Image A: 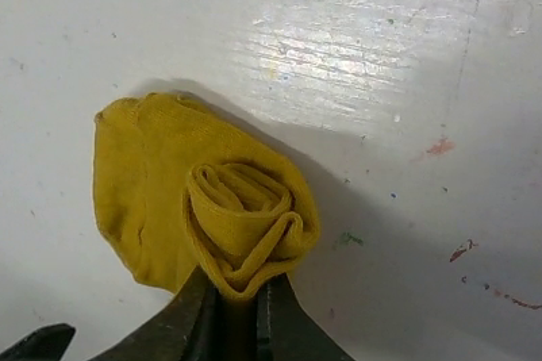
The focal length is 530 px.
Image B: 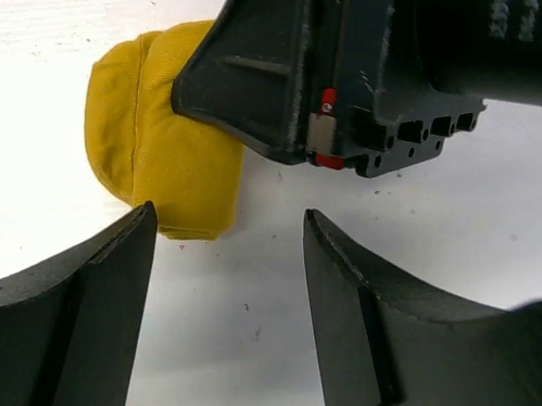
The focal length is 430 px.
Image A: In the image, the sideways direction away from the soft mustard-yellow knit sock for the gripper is right.
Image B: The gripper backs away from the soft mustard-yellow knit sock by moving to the right.
